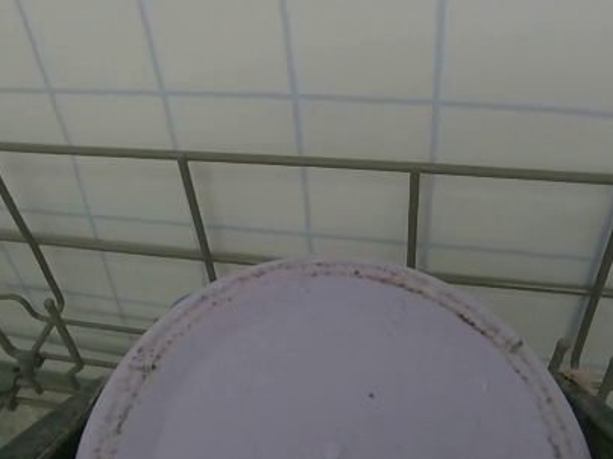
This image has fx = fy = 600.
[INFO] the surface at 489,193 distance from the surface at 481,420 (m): 0.207
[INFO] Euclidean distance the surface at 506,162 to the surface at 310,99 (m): 0.089
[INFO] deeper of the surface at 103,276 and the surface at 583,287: surface at 103,276
